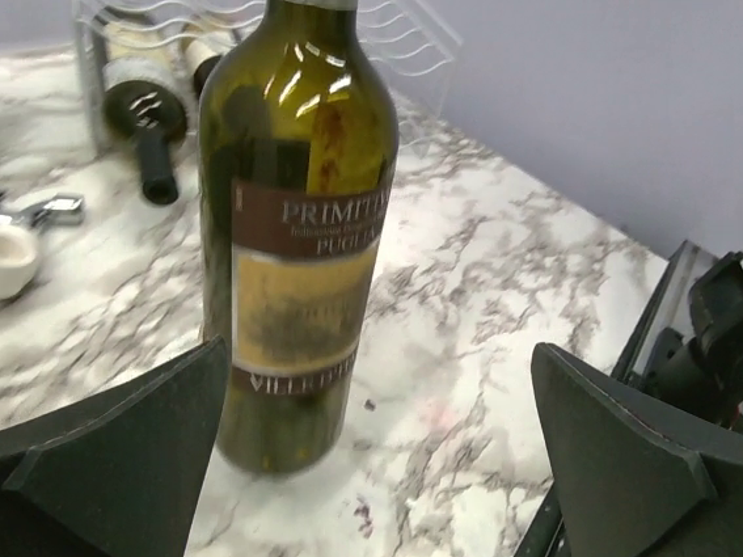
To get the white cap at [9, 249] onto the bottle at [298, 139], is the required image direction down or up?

Up

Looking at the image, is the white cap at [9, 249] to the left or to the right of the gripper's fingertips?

Left

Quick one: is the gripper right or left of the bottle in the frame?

Right

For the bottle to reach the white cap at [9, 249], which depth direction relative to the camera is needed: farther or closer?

Farther

